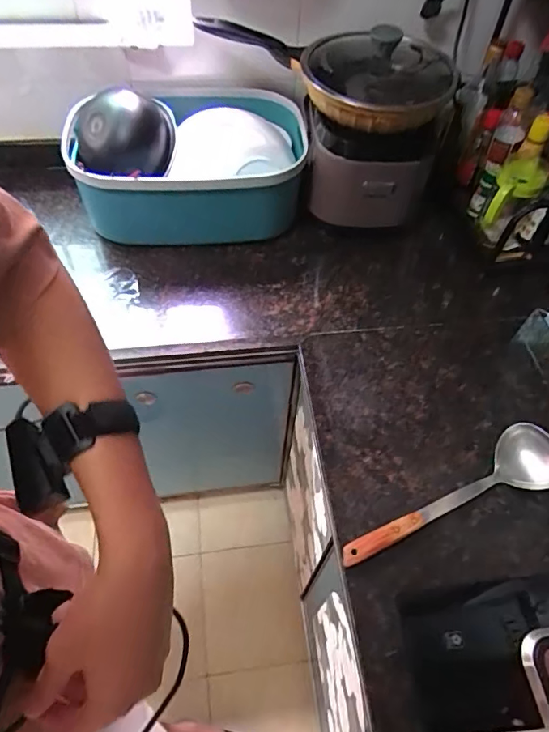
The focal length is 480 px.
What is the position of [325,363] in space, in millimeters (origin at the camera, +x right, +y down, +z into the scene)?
(83, -3, 792)

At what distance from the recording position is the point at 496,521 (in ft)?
2.148

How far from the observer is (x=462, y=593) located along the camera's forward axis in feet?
1.962

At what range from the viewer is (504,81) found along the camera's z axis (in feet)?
3.272

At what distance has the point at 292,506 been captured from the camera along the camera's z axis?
53.02 inches

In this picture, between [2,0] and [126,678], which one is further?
[2,0]

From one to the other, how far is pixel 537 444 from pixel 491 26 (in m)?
1.211

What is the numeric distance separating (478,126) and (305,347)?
585 millimetres

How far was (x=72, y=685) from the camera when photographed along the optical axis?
355 mm

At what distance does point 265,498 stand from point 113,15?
4.159 ft

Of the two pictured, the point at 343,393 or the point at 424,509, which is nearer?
the point at 424,509

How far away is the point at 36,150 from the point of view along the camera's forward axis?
97.2 cm

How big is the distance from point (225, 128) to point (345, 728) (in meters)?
1.047

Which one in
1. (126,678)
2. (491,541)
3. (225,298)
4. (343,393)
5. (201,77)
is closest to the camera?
(126,678)

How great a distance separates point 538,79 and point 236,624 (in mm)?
1419

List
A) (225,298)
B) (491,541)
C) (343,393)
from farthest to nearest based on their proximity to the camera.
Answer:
1. (225,298)
2. (343,393)
3. (491,541)

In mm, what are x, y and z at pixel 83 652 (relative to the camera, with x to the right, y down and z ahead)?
(-126, 190, 319)

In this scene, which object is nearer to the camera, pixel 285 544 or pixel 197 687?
pixel 197 687

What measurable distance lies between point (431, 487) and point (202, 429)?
1045 mm

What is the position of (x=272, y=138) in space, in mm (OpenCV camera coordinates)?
(-4, -423, 894)

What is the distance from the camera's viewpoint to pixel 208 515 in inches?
55.39

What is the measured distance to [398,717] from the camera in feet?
1.708

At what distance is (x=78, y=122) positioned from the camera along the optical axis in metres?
0.862
